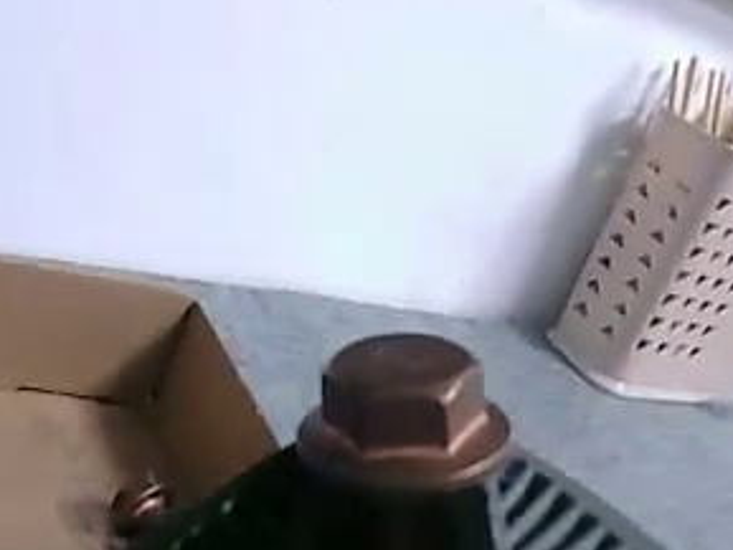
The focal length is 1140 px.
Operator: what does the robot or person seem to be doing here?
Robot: it looks like they're handling a coppery bolt, maybe moving it to or from the cardboard box.
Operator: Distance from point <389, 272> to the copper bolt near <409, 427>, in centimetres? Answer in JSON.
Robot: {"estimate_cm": 56.7}
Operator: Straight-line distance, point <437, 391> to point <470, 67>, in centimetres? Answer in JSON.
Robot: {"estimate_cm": 55.2}
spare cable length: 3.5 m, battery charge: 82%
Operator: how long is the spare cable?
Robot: 3.5 m
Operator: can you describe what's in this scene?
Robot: a copper-coloured hex bolt head with a flange sits upright in the foreground on something dark, above a grey speckled surface. there's an open cardboard box on the left with a blurry coppery object in it, and a beige holder with triangular holes and thin sticks poking out on the right. the wall behind is plain and pale.
